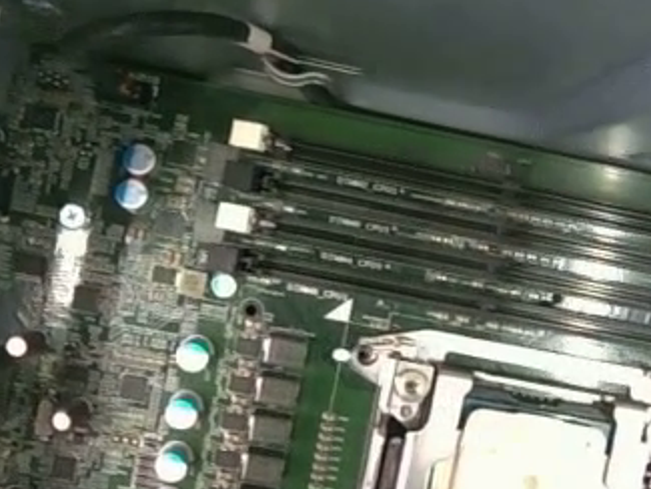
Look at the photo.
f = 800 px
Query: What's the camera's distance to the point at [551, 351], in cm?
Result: Roughly 21.4 centimeters
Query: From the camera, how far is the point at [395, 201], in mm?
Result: Roughly 211 millimeters
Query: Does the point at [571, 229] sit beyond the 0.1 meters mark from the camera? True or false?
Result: True
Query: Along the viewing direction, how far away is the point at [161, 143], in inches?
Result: Roughly 8.2 inches
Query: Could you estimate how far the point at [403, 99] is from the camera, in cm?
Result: Roughly 20.3 centimeters
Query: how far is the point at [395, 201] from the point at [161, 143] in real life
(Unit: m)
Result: Roughly 0.063 meters
